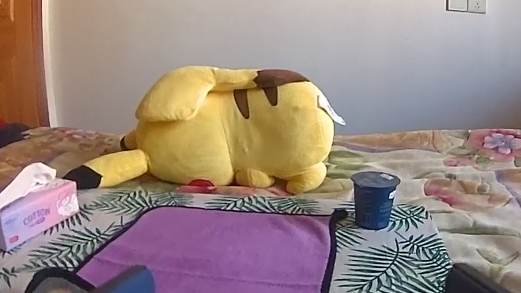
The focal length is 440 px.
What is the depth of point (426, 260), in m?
0.515
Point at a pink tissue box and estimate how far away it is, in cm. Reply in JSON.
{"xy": [6, 227], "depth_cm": 48.4}
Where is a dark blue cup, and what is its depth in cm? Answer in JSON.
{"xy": [374, 189], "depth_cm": 58.4}
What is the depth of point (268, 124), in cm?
79.4
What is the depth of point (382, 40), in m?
1.718
